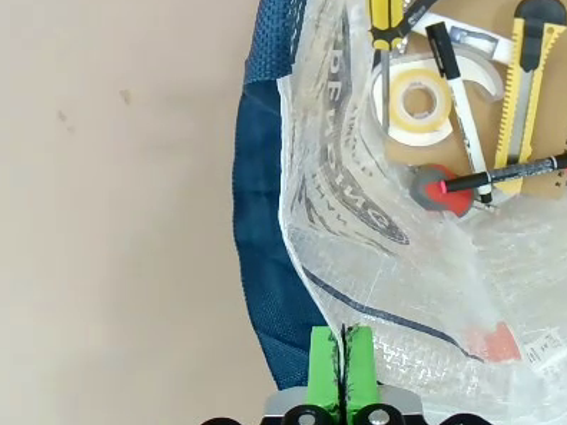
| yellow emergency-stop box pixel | Not found. |
| camera-to-yellow knife at pixel (526, 62) distance | 12.2 inches. |
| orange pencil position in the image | Not in the image. |
